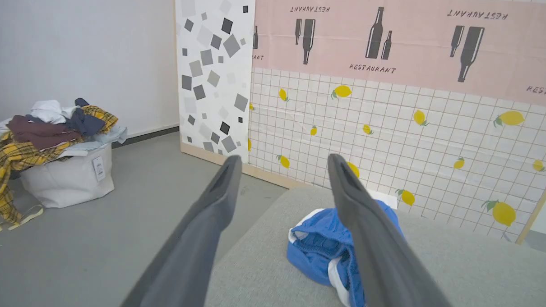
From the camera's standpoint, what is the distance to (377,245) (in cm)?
6.4

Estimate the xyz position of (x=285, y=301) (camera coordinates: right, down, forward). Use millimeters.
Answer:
(17, 196, 294)

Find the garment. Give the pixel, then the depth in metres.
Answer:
(317, 251), 0.334 metres

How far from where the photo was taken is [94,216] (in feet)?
3.03

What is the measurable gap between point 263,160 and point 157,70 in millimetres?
1052

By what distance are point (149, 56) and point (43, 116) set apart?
0.85m

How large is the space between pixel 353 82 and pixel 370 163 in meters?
0.36

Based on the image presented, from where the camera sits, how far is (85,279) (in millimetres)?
679

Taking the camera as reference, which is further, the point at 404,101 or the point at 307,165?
the point at 307,165

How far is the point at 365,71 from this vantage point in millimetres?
850

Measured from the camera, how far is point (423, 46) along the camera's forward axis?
743 millimetres

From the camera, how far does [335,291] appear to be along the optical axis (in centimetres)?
30.6

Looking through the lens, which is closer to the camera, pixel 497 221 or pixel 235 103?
pixel 497 221

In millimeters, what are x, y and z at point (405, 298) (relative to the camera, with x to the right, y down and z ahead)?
(31, 34, 51)

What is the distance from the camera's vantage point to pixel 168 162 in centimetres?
139.7

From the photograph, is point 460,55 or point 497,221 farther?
point 497,221

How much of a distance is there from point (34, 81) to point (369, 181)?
1.69 meters

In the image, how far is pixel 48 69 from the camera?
1061 millimetres
